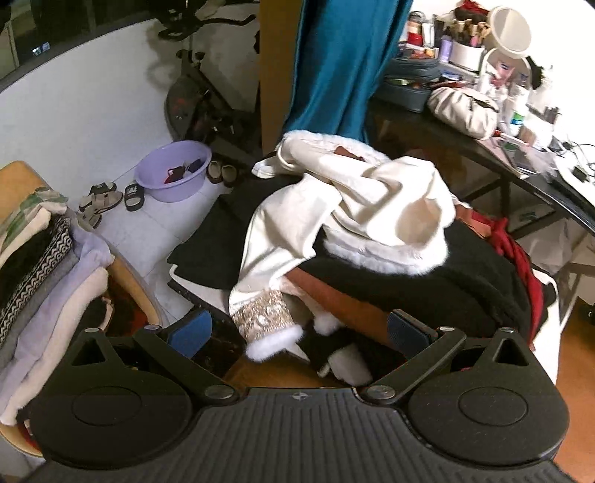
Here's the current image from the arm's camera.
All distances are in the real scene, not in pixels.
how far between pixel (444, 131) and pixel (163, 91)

about 5.6 feet

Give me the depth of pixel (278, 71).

about 2.1 feet

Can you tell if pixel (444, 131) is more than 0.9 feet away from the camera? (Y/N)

Y

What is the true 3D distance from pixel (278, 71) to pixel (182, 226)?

about 3.0 feet

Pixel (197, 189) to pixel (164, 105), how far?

about 2.5 feet

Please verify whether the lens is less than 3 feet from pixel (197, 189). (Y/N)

N

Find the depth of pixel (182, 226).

about 4.2 feet

